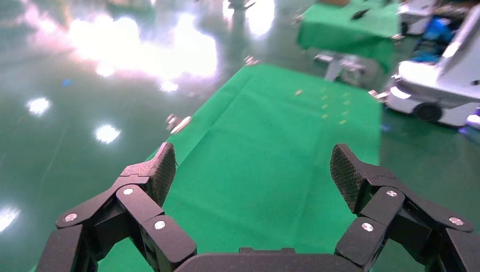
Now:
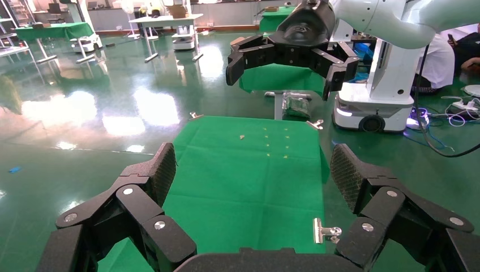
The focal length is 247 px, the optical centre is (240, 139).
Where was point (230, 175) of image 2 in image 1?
[283, 128]
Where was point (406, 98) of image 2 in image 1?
[478, 92]
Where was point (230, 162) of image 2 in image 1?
[284, 116]
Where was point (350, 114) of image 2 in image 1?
[406, 97]
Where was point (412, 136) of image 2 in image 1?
[470, 135]
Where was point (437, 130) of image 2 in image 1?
out of view
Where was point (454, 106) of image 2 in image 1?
out of view
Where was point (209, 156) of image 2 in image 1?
[262, 104]
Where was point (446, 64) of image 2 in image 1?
out of view
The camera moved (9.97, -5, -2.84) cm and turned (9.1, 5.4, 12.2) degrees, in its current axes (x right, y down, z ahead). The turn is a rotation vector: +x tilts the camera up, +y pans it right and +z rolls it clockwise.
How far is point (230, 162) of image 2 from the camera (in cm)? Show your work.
Same point in image 1: (284, 116)
Lens distortion: small
Corrected for the turn = (284, 116) rotated by (-9.1, -5.4, -12.2) degrees = (259, 149)
Disparity in x = 259 − 230 = 29 px
Pixels from centre = 259 − 240 = 19 px
Depth = (focal length × move right − pixels from centre × move ahead) ÷ disparity = (247 × 9.97 − 19 × (-2.84)) ÷ 29 = (2462.59 − (-53.96)) ÷ 29 = 2516.55 ÷ 29 = 86.8 cm
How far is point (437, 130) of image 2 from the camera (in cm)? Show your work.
Same point in image 1: out of view, so can't triangulate
Depth ≈ 207.2 cm
